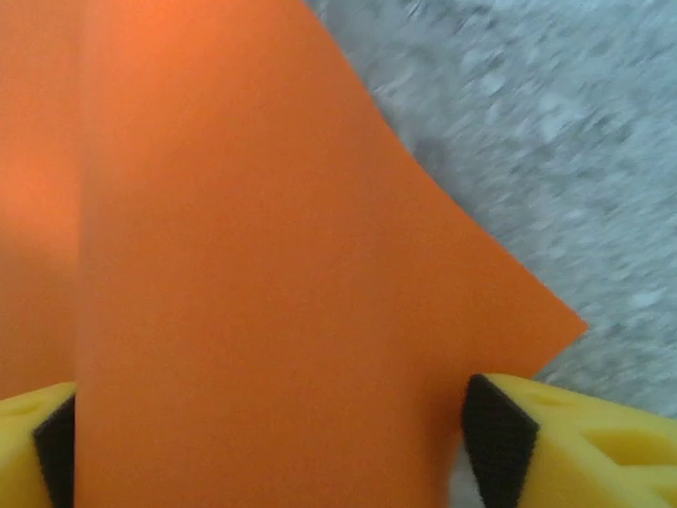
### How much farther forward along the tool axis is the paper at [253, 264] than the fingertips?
0.4 inches

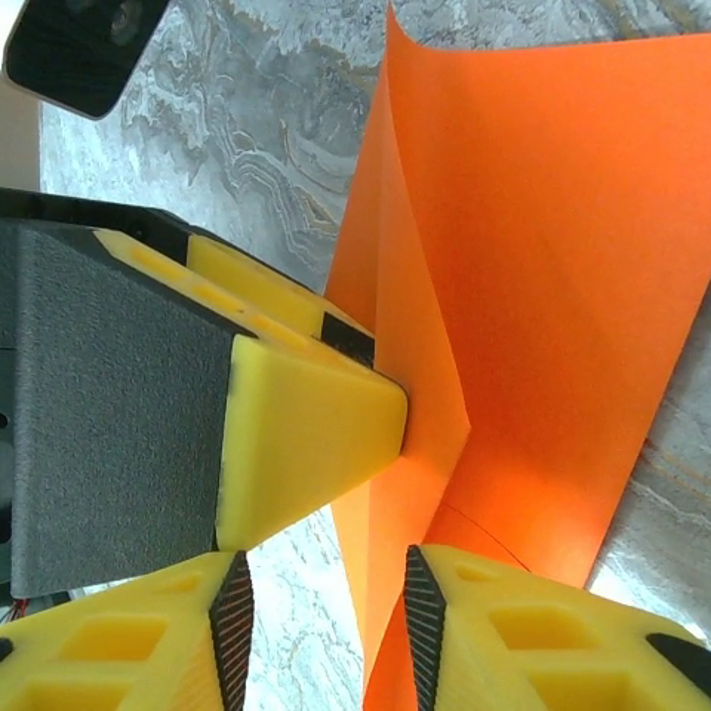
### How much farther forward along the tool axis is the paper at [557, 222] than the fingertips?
1.6 inches

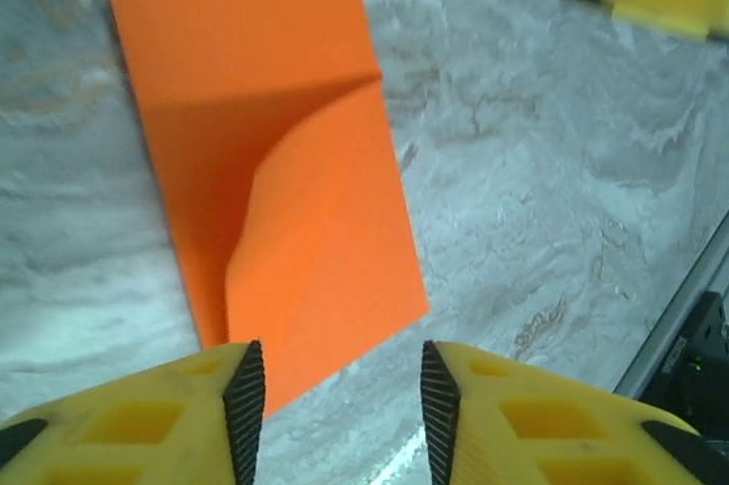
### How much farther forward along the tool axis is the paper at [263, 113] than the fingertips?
3.5 inches

